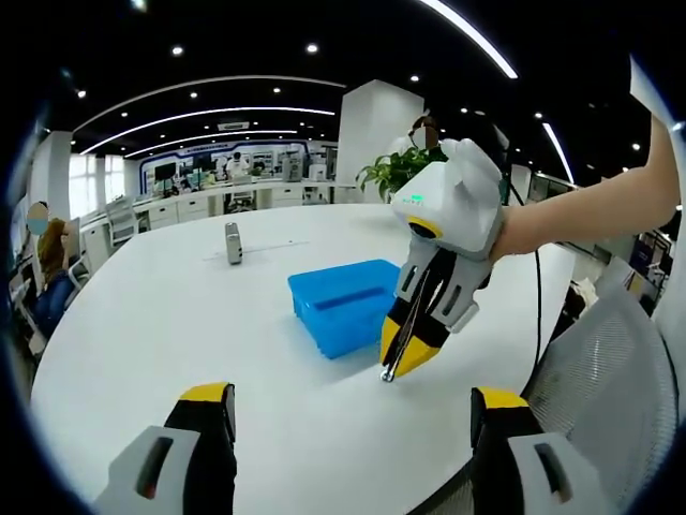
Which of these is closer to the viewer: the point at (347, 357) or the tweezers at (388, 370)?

It looks like the tweezers at (388, 370) is nearer.

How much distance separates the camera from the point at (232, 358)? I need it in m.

It's 0.218 m away.

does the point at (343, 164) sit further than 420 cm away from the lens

no

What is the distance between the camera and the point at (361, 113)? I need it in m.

Somewhere near 2.527 m.

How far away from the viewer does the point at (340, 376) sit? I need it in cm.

Depth: 21.9 cm.

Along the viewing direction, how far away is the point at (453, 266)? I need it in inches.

It's roughly 7.0 in from the lens.

